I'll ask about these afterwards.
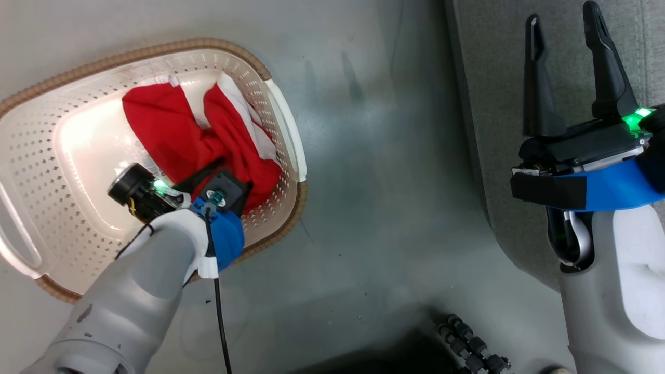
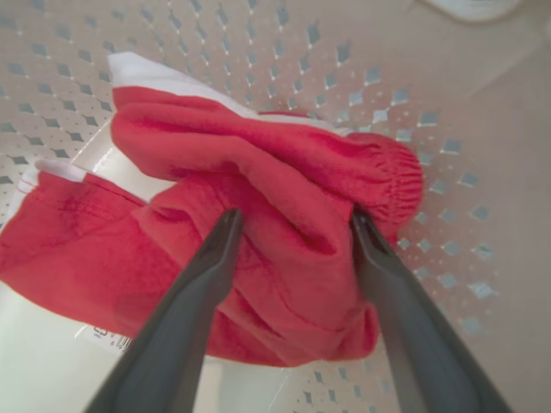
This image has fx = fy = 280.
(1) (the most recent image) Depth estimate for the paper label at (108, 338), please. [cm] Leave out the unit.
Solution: 18.3
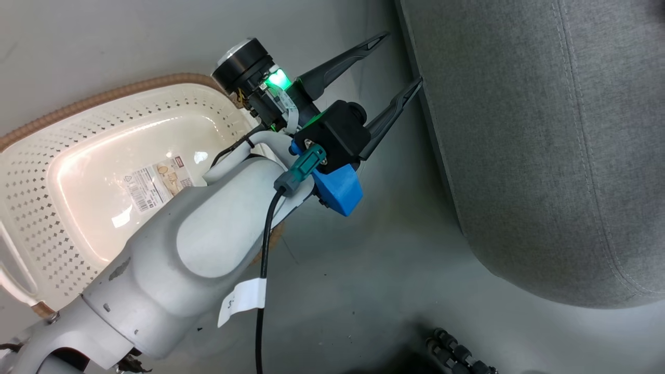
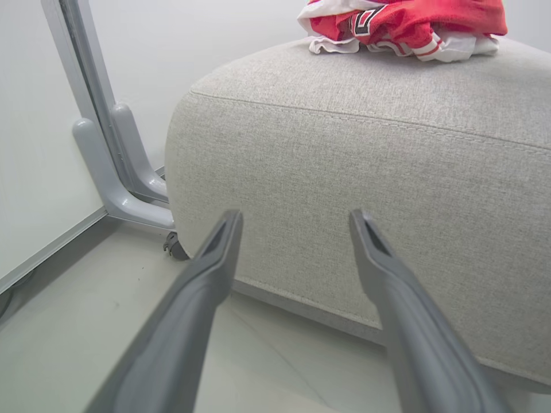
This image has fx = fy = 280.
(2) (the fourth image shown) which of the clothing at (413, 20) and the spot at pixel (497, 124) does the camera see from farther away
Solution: clothing at (413, 20)
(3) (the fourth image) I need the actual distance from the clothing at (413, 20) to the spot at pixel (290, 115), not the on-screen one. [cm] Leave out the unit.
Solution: 14.2
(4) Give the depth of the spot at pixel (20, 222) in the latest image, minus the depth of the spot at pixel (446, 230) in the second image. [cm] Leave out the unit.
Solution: 33.9
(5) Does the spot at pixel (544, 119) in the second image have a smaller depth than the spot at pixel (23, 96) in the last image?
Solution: yep
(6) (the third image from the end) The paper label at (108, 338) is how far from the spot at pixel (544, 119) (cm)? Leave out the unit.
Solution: 23.2
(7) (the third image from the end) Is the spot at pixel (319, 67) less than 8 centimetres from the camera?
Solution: nope
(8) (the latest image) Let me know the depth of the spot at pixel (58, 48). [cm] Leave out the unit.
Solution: 41.4
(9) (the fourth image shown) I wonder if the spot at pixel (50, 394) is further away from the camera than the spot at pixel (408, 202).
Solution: yep
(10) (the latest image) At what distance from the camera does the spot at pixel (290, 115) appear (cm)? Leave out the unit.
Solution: 24.1
